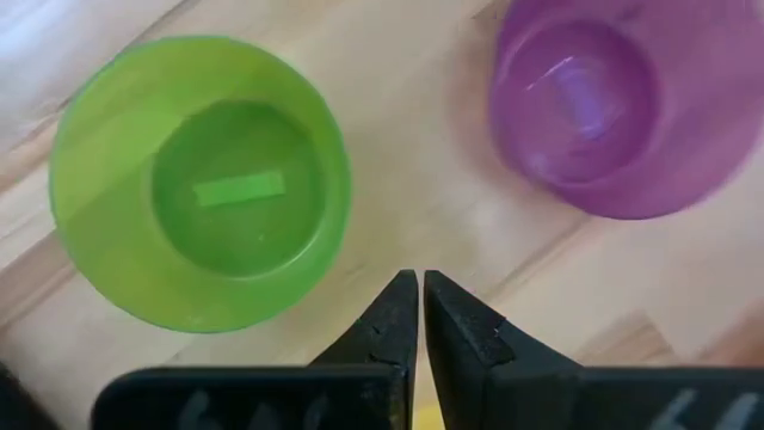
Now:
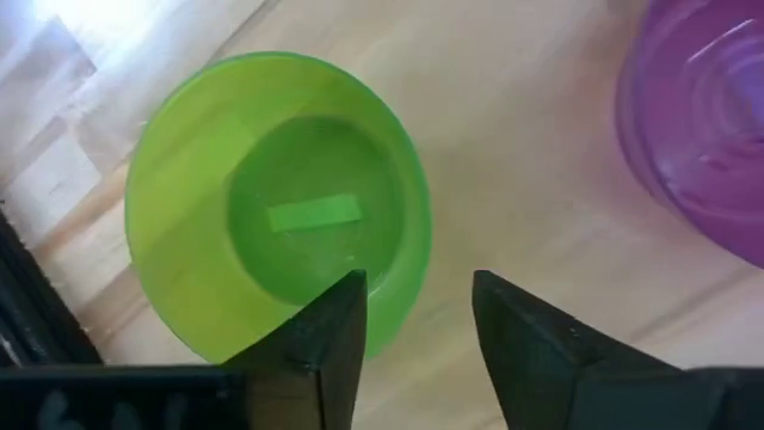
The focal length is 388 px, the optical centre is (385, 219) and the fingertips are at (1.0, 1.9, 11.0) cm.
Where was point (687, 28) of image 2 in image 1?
[523, 58]
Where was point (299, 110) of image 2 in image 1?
[228, 93]
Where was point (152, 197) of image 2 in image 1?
[78, 168]
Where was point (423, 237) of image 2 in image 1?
[341, 205]
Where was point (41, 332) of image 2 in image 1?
out of view
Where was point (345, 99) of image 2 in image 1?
[274, 84]
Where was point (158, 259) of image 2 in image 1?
[86, 226]
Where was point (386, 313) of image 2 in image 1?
[308, 272]
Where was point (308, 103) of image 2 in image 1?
[238, 86]
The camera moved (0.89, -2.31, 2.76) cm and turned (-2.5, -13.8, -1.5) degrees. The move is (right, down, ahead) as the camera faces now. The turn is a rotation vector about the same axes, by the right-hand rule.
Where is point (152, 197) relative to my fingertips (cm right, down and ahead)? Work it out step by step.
In image 1: (78, 168)
Lens distortion: small
Corrected for the turn = (78, 168) rotated by (2.5, 13.8, 1.5) degrees = (208, 153)
Shift in x = 208 - 152 = 56 px
Pixels from centre = 208 - 385 = -177 px
Depth = (focal length × move right - pixels from centre × move ahead) / shift = (388 × 0.89 - (-177) × 2.76) / 56 = (345.32 - (-488.52)) / 56 = 833.84 / 56 = 14.9 cm
Right of the camera = (x - centre x) × depth / focal length = (152 - 385) × 14.9 / 388 = -8.9 cm
Down from the camera = (y - centre y) × depth / focal length = (197 - 219) × 14.9 / 388 = -0.8 cm
Offset = (right, down, depth) - fingertips = (-8.9, -0.8, 14.9) - (1.0, 1.9, 11.0) = (-9.9, -2.7, 3.9) cm
Would the fingertips close on that exact spot? no
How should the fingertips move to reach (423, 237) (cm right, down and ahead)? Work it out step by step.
In image 1: (341, 205)
Lens distortion: small
Corrected for the turn = (341, 205) rotated by (2.5, 13.8, 1.5) degrees = (436, 188)
Shift in y = 188 - 237 = -49 px
Pixels from centre = 188 - 219 = -31 px
Depth = (focal length × move down - pixels from centre × move ahead) / shift = (388 × (-2.31) - (-31) × 2.76) / (-49) = (-896.28 - (-85.56)) / (-49) = -810.72 / (-49) = 16.5 cm
Right of the camera = (x - centre x) × depth / focal length = (423 - 385) × 16.5 / 388 = 1.6 cm
Down from the camera = (y - centre y) × depth / focal length = (237 - 219) × 16.5 / 388 = 0.8 cm
Offset = (right, down, depth) - fingertips = (1.6, 0.8, 16.5) - (1.0, 1.9, 11.0) = (0.6, -1.1, 5.5) cm
Would the fingertips close on that exact spot? no
